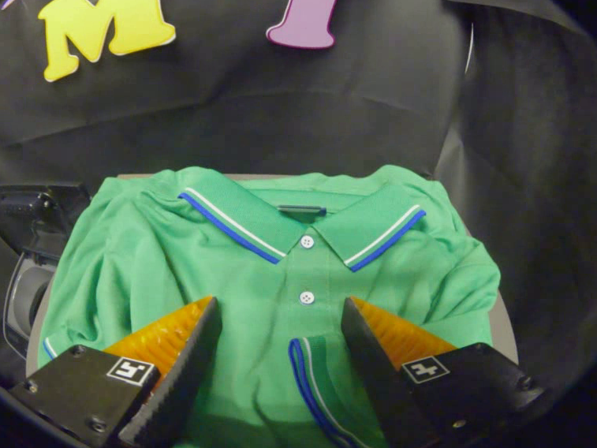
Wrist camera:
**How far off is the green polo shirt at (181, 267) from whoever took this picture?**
15.7 cm.

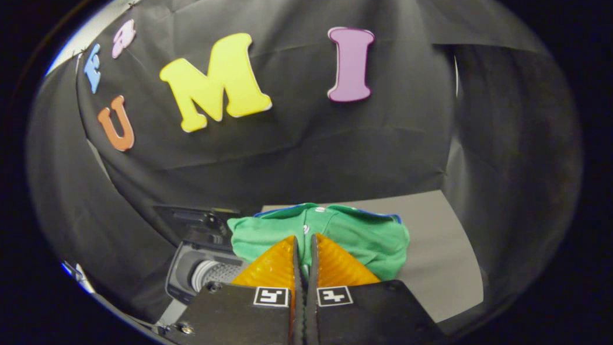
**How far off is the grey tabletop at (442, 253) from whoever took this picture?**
20.9 cm.

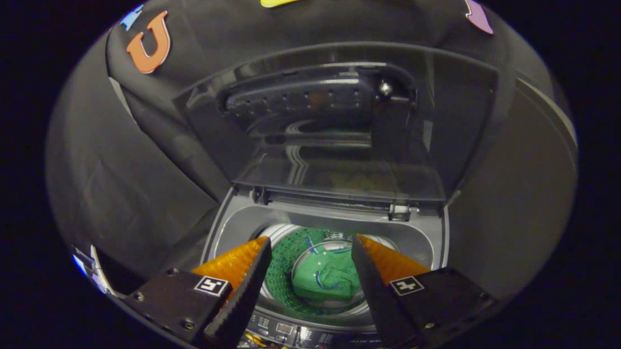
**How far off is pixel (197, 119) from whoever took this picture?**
19.9 cm.

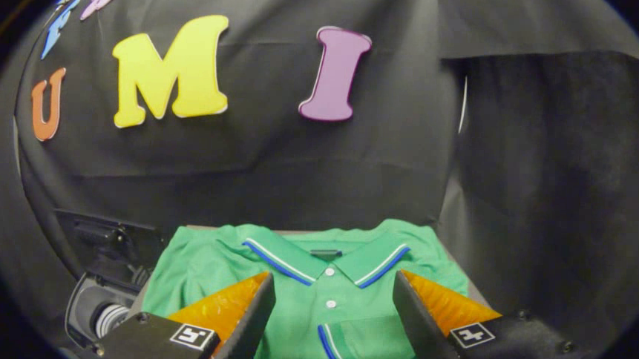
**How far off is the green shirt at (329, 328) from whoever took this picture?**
15.4 cm.

